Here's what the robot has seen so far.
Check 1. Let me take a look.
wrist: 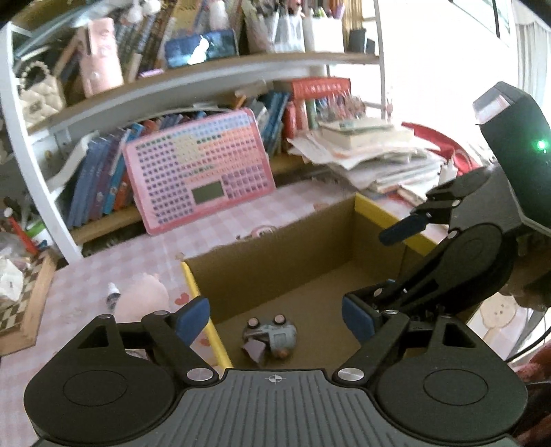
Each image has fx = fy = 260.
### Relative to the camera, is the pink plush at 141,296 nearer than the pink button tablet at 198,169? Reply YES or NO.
YES

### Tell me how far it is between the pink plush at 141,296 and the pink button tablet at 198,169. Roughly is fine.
roughly 0.34 m

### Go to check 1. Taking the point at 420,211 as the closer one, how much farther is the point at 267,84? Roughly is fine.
roughly 0.49 m

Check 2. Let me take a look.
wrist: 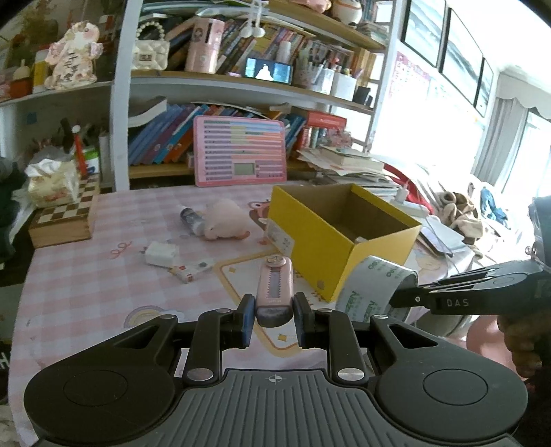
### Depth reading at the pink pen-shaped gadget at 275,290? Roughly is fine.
roughly 0.13 m

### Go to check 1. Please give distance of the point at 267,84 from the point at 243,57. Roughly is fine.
roughly 0.25 m

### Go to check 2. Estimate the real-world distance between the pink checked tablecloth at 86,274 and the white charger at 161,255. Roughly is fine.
roughly 0.15 m

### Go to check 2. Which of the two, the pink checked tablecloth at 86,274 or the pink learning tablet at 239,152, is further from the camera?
the pink learning tablet

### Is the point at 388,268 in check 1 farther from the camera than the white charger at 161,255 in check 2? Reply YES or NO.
NO

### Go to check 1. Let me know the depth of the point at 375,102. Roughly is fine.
roughly 0.69 m

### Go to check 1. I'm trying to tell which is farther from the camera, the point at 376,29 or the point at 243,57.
the point at 376,29

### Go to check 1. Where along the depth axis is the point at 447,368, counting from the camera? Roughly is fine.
roughly 0.05 m

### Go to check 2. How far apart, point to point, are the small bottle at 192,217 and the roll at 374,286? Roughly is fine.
roughly 0.41 m

